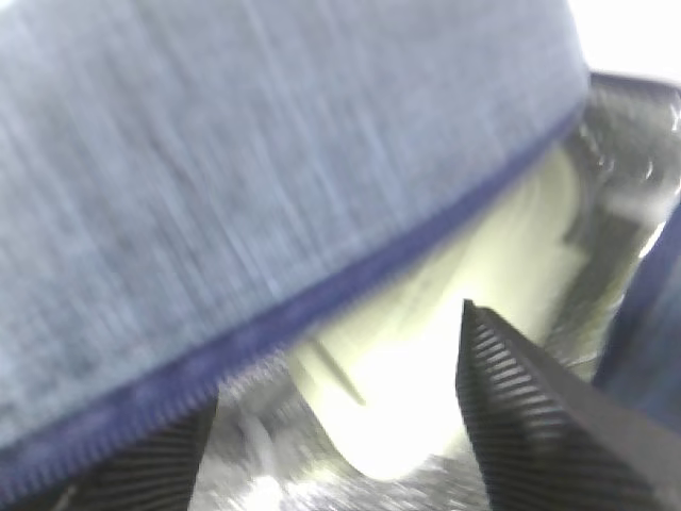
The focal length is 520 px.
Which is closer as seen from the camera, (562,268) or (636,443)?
(636,443)

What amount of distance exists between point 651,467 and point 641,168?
199 mm

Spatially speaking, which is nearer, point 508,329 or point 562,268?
point 508,329

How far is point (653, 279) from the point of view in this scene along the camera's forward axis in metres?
0.214

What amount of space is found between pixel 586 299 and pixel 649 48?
118 mm

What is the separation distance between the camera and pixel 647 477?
0.060 metres

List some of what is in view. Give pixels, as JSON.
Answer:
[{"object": "pale lid", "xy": [427, 383]}]

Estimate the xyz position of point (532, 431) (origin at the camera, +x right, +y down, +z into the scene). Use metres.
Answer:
(0.029, 0.030, 0.081)

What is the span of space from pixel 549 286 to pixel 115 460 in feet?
0.690

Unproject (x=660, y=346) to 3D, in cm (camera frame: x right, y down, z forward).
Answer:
(12.4, 4.3, 20.6)

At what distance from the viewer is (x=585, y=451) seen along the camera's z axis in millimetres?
67

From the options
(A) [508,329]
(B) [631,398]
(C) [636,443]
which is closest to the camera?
(C) [636,443]

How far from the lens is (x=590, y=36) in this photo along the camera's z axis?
0.845ft

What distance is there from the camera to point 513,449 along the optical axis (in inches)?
3.54

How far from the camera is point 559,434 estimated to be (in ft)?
0.239

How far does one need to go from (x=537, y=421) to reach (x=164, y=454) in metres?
0.061

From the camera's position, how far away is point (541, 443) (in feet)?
0.256

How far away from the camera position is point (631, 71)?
24.1 cm
